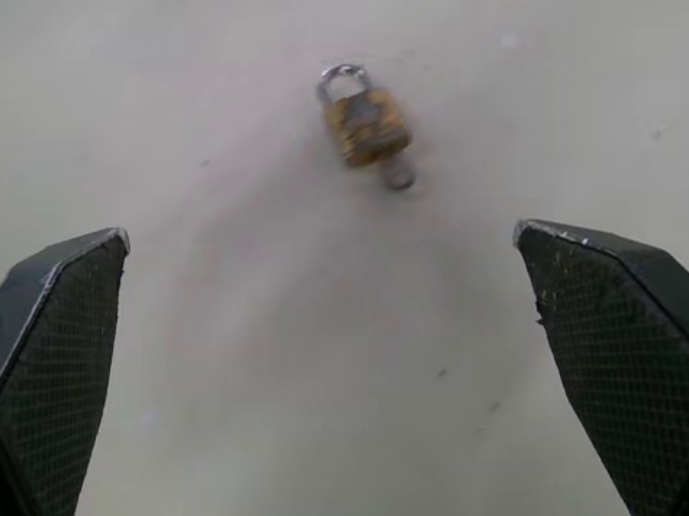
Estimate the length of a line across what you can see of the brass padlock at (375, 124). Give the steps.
Real size ≈ 2.1 cm
Edge pixels: (335, 141), (401, 114)
Apparent size = √((401 − 335)² + (141 − 114)²) = 71 px
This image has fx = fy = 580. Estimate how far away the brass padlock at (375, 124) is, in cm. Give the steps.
Distance from the camera = focal length × real size ÷ apparent size = 580 × 2.1 ÷ 71 = 17.2 cm
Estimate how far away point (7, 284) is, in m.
0.072
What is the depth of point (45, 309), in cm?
6.7
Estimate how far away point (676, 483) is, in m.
0.064
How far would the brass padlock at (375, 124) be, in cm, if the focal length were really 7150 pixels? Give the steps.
Distance from the camera = focal length × real size ÷ apparent size = 7150 × 2.1 ÷ 71 = 211.5 cm
